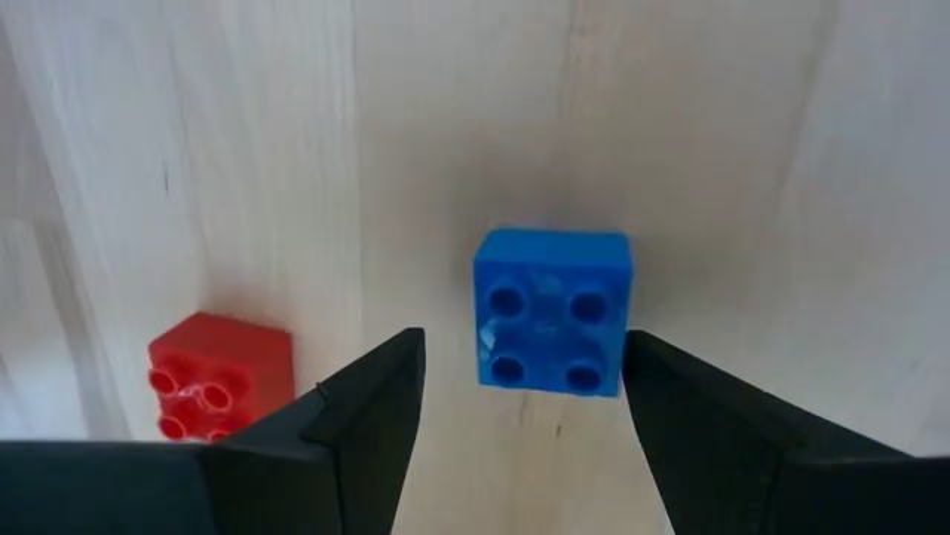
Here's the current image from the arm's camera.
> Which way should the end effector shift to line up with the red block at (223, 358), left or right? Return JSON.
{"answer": "left"}
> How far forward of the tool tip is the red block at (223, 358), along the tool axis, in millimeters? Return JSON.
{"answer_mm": 17}
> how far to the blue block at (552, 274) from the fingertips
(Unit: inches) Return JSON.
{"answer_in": 0.9}
